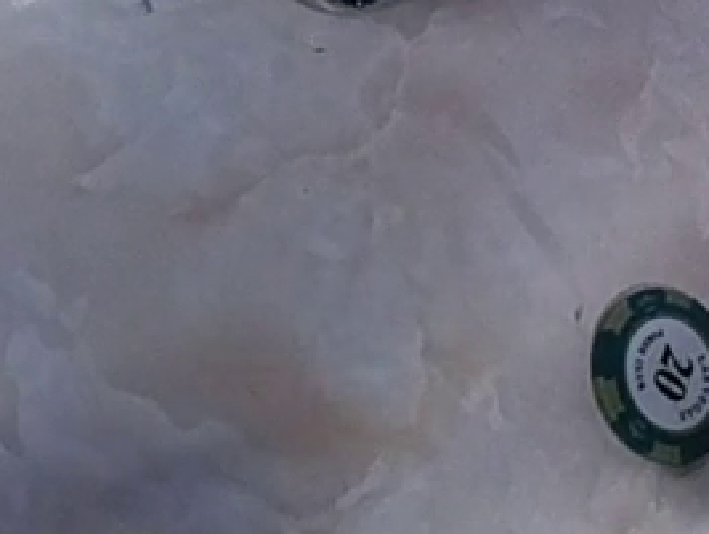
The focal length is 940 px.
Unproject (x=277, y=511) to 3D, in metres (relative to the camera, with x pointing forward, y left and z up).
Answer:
(0.169, 0.014, -0.045)

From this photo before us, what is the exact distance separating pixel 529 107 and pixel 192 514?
0.118m

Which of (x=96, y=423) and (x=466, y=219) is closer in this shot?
(x=96, y=423)

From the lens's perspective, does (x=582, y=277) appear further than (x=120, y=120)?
Yes

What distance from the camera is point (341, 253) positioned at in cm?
18.8

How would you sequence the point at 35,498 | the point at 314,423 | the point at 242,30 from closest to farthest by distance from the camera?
the point at 35,498 < the point at 314,423 < the point at 242,30

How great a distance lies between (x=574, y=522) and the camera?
0.614ft

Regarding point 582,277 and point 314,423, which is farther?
point 582,277

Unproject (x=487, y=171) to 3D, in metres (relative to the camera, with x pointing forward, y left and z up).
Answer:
(0.205, -0.029, 0.021)

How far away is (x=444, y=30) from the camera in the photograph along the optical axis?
21.3 centimetres

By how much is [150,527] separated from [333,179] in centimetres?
7.9

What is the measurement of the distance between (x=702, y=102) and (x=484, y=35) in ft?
0.210

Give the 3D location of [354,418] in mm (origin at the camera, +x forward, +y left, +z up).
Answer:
(179, 0, -29)

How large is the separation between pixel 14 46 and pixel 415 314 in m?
0.098

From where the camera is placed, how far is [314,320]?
182mm

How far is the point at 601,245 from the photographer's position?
0.209m

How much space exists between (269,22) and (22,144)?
60mm

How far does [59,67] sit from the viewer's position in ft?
0.593

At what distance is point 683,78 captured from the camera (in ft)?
0.766

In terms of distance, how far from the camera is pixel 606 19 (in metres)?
0.231

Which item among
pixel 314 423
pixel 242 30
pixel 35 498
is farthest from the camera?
pixel 242 30

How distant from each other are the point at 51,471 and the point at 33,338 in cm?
2.5

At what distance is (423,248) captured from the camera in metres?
0.194
